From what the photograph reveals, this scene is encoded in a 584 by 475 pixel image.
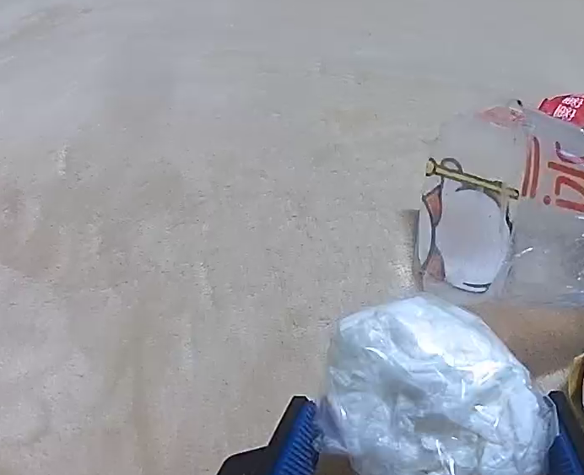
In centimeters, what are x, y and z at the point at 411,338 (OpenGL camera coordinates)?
(2.4, -2.0, -10.2)

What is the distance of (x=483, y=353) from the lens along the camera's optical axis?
10.0 centimetres

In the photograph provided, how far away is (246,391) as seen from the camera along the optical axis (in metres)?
0.147

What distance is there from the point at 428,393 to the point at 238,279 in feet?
0.299

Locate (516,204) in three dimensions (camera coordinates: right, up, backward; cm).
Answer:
(5.5, 0.9, -12.0)

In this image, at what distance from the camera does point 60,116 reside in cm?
22.3

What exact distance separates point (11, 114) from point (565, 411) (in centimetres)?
25.6

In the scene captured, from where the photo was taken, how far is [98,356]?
152 mm

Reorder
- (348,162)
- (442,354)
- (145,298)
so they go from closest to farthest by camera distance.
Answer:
(442,354) < (145,298) < (348,162)

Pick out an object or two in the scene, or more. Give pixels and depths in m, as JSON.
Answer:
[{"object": "white crumpled plastic wad", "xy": [432, 422], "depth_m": 0.096}, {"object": "beige bed", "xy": [132, 189], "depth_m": 0.196}]

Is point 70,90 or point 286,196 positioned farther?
point 70,90

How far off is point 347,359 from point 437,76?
0.692 feet

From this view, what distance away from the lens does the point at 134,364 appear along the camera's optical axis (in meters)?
0.152

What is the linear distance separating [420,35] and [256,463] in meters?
0.288

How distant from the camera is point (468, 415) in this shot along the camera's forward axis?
9.4cm

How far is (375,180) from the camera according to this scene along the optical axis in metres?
0.207

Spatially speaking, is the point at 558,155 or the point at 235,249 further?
the point at 235,249

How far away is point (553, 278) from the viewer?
12.6 cm
